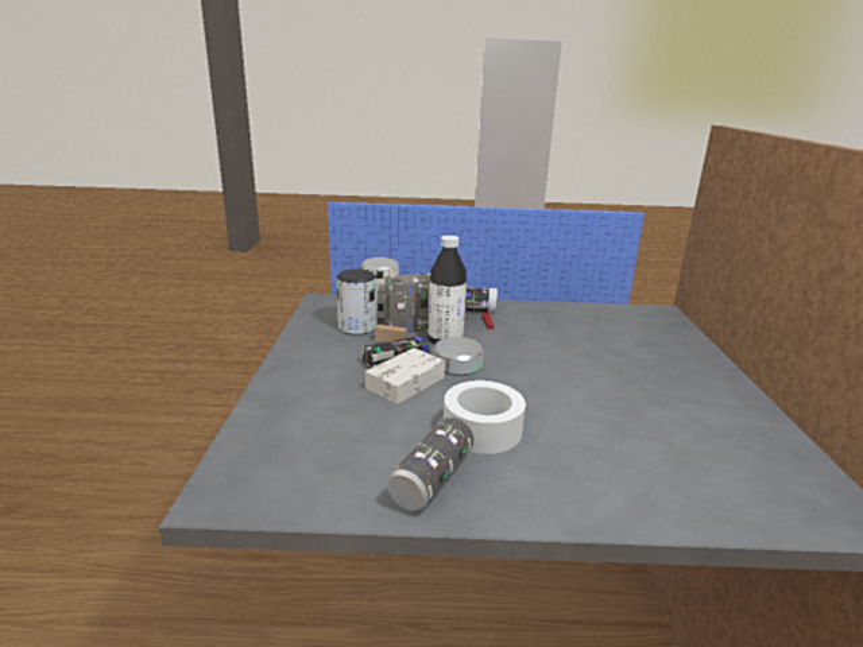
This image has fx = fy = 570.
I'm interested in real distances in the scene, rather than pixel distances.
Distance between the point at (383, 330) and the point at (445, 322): 0.12 meters
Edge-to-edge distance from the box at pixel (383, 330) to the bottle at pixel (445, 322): 0.04 meters
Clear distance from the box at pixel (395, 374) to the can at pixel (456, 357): 0.01 meters
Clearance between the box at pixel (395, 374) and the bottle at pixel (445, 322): 0.09 meters
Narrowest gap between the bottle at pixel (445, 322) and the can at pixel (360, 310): 0.11 meters
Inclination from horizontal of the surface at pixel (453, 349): 2°
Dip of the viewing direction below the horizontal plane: 23°
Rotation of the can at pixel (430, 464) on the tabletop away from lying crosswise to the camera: 62°
